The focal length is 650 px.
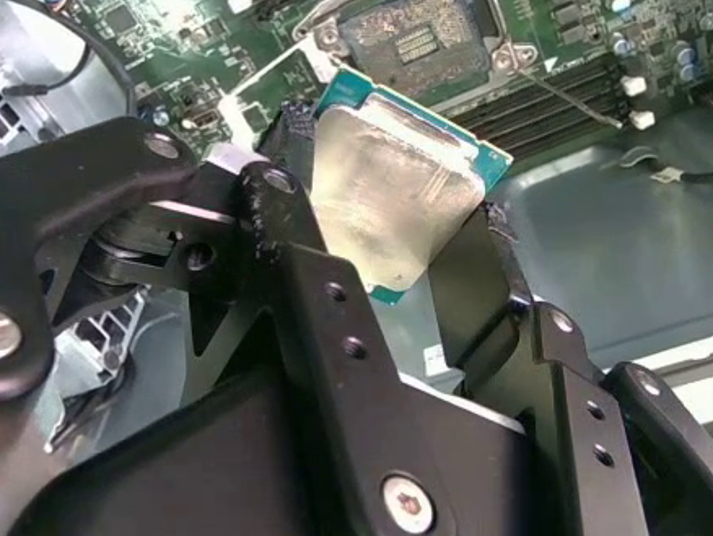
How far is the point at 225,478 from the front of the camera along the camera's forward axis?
0.064 meters

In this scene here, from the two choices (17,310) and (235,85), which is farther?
(235,85)

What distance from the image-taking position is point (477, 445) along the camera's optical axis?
86mm

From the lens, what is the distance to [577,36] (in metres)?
0.298

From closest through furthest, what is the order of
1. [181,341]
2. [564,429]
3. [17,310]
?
1. [17,310]
2. [564,429]
3. [181,341]

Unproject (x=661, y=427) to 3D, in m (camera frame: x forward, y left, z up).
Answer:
(0.105, -0.049, -0.025)

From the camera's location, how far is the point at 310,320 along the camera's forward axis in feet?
0.261

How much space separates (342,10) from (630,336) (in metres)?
0.187

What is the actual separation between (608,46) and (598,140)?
51 millimetres

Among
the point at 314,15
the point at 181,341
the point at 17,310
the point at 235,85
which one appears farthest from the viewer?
the point at 181,341

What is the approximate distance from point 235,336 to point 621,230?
0.243 m

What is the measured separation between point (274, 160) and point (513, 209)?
0.234 metres

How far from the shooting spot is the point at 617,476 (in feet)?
0.279

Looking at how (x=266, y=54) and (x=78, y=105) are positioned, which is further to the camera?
(x=78, y=105)

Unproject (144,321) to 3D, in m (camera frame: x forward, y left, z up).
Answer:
(0.413, 0.136, -0.034)

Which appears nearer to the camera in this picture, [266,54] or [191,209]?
[191,209]

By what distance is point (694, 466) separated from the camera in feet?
0.325

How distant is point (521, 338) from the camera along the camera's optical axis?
0.381ft

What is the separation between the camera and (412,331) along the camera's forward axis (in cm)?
30.1

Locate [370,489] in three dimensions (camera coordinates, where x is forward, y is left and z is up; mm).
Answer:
(63, -1, -21)

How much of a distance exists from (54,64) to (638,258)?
29.8 cm

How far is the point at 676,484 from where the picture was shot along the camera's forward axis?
0.329 ft

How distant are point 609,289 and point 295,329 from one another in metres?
0.222
